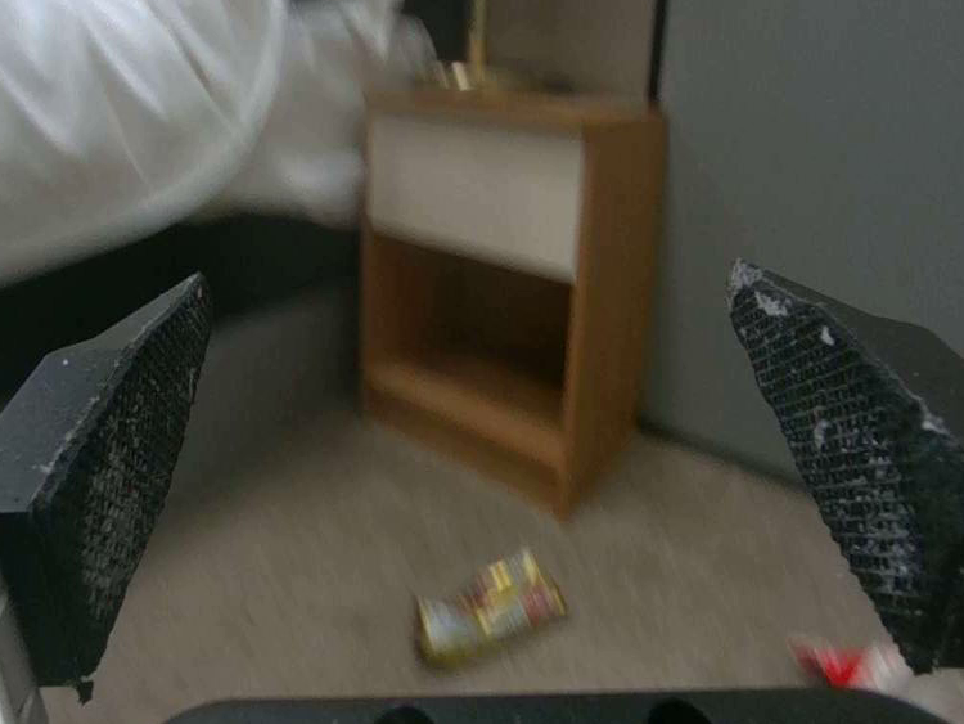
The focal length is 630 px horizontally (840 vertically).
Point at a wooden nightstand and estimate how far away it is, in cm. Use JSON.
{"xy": [507, 289], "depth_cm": 104.2}
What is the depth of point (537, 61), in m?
1.07
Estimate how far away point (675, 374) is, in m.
1.00
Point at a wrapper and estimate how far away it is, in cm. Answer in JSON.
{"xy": [492, 607], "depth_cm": 65.7}
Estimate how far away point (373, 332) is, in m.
0.96
